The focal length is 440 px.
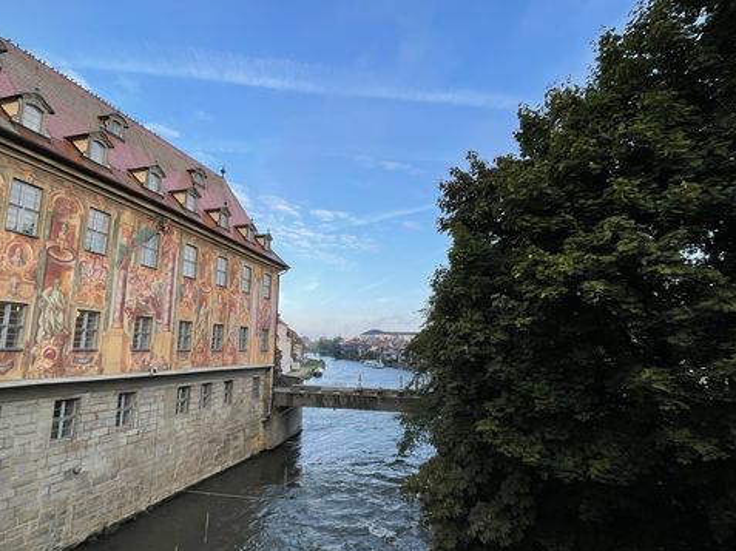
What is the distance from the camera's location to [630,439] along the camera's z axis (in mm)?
6801

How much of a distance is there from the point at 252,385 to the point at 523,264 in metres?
20.3

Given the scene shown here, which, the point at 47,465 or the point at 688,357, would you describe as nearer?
the point at 688,357

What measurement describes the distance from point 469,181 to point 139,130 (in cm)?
1756

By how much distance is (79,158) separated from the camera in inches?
530

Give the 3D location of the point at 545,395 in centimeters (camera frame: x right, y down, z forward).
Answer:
(280, 192, 714)

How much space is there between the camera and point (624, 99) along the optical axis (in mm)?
7867

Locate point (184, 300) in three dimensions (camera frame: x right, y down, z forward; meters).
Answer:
(-7.71, 1.06, 18.12)

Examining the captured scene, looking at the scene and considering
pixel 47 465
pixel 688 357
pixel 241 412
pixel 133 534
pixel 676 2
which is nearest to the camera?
pixel 688 357

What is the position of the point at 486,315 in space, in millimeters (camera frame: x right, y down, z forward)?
(2204, 762, 8371)

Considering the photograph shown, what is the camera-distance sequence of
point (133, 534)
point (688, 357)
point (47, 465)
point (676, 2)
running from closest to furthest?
point (688, 357) < point (676, 2) < point (47, 465) < point (133, 534)

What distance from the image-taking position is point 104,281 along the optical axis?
1398cm

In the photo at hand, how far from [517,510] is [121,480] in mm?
13074

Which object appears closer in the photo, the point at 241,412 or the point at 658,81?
the point at 658,81

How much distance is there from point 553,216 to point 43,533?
14.9m

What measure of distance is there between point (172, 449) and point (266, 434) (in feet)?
28.8

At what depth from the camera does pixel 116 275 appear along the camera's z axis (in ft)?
47.5

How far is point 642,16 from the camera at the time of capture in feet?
26.3

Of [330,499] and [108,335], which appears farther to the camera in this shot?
[330,499]

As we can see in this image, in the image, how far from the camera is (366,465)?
24.7 m

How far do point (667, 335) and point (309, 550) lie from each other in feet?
41.3

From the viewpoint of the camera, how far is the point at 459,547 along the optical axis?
29.2 ft

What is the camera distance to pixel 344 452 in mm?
27287
